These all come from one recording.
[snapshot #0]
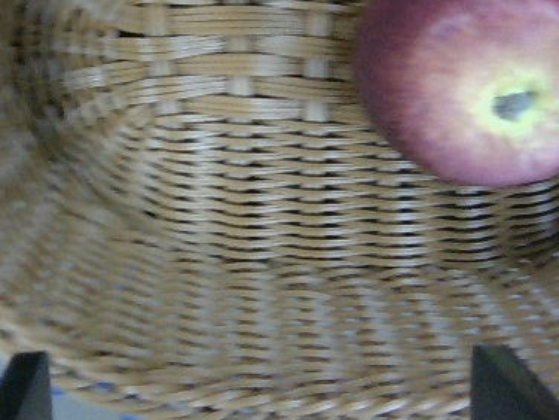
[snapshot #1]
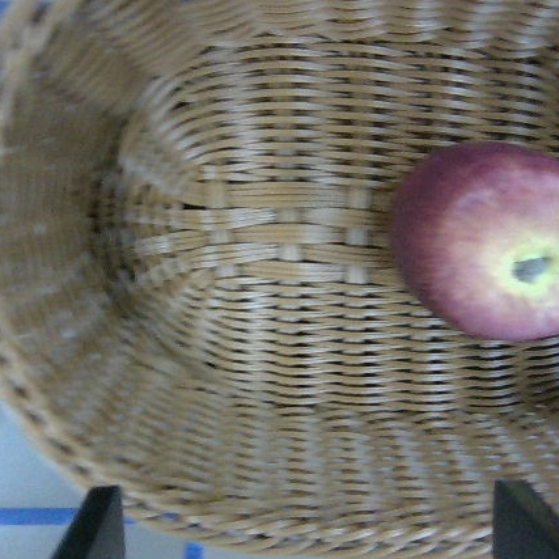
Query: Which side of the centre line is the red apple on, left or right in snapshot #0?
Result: right
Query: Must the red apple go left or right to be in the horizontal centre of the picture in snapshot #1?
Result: left
